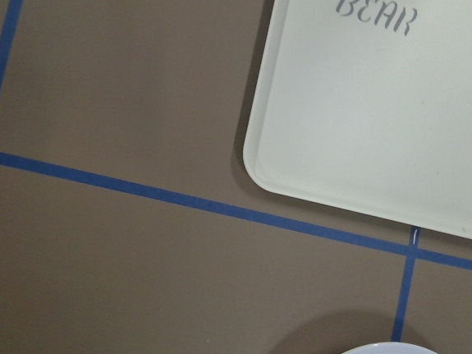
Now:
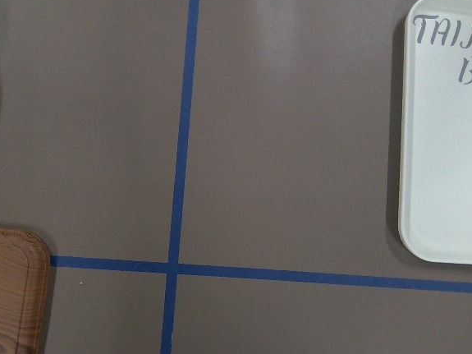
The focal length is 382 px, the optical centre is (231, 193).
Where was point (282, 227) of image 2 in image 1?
[116, 130]
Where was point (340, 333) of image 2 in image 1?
[162, 254]
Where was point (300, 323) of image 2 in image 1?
[118, 237]
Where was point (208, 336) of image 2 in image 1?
[7, 236]
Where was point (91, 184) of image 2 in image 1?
out of view
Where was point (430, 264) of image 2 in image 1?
[271, 195]
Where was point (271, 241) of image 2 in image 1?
[100, 143]
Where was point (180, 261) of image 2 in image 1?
out of view
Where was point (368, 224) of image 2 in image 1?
[213, 143]
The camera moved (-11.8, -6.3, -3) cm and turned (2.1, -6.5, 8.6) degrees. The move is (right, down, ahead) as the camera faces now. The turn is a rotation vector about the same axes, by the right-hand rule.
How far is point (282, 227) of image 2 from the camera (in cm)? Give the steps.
In image 1: (116, 130)
Lens distortion: small
Without the rotation = (116, 130) rotated by (-2.1, 6.5, -8.6) degrees = (155, 160)
Shift in x = 155 - 282 = -127 px
Pixels from centre = 155 - 231 = -76 px
Depth = (focal length * move right - pixels from centre * move ahead) / shift = (382 * (-11.8) - (-76) * (-3)) / (-127) = (-4507.6 - 228) / (-127) = -4735.6 / (-127) = 37.3 cm
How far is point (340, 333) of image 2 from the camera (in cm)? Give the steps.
In image 1: (162, 254)
Lens distortion: small
Without the rotation = (162, 254) rotated by (-2.1, 6.5, -8.6) degrees = (216, 274)
Shift in x = 216 - 340 = -124 px
Pixels from centre = 216 - 231 = -15 px
Depth = (focal length * move right - pixels from centre * move ahead) / shift = (382 * (-11.8) - (-15) * (-3)) / (-124) = (-4507.6 - 45) / (-124) = -4552.6 / (-124) = 36.7 cm
